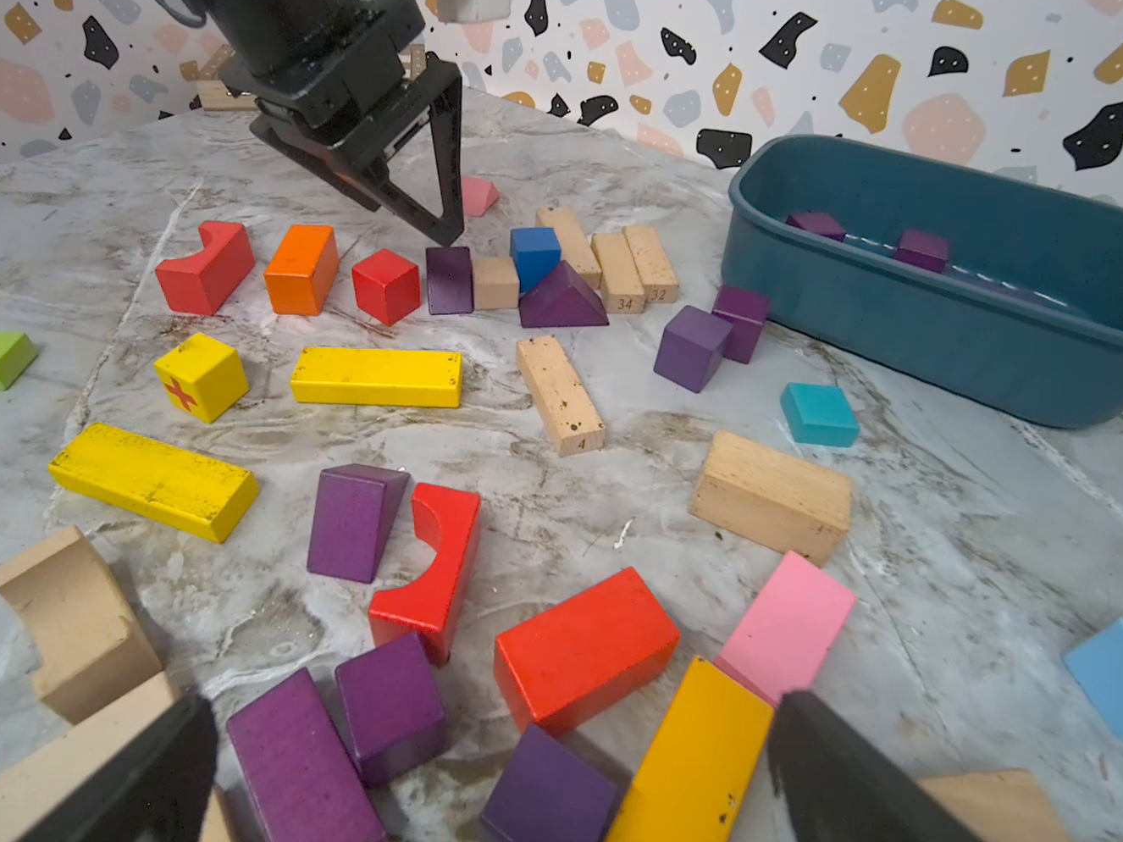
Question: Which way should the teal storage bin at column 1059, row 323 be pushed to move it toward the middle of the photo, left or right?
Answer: Left

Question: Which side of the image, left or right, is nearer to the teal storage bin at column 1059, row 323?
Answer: Right

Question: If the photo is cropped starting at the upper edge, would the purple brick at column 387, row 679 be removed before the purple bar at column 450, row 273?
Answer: No

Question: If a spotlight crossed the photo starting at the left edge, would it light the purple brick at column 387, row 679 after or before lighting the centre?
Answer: Before

